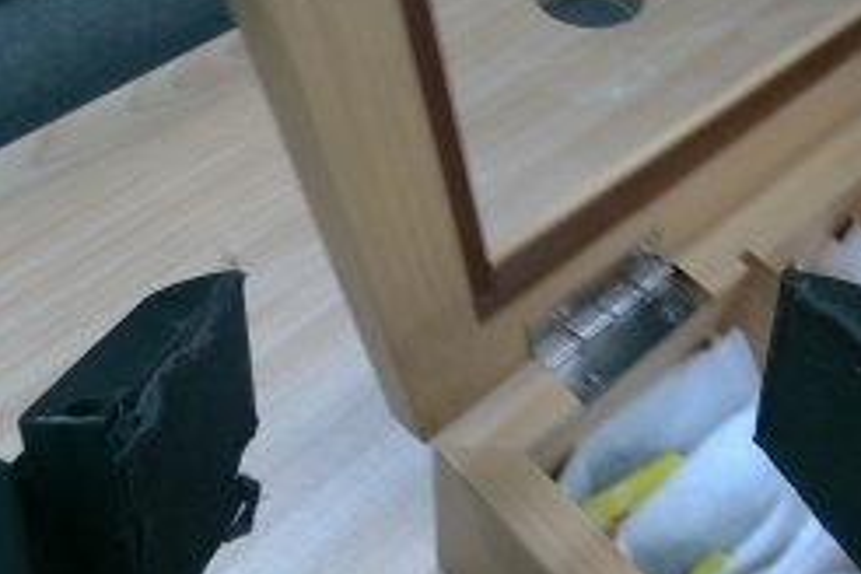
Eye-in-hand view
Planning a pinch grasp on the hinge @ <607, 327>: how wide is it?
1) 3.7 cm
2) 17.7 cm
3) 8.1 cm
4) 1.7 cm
4) 1.7 cm
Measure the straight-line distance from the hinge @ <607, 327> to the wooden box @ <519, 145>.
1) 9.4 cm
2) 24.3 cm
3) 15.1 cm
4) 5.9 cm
3) 15.1 cm
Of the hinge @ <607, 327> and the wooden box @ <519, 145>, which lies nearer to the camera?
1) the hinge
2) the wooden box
1) the hinge
